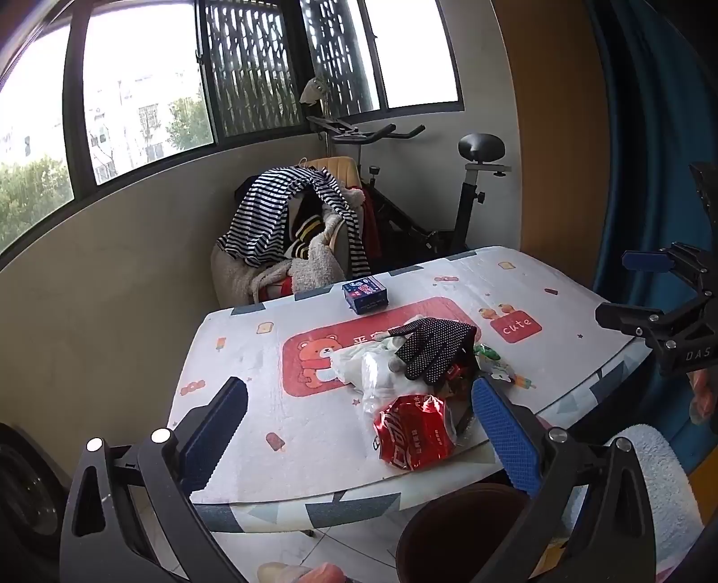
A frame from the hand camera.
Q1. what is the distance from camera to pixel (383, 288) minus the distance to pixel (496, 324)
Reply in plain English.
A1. 123 millimetres more distance.

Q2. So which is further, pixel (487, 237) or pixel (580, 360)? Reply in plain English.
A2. Pixel (487, 237) is further away.

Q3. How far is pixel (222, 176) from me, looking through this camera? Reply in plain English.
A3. I'd say 1060 millimetres.

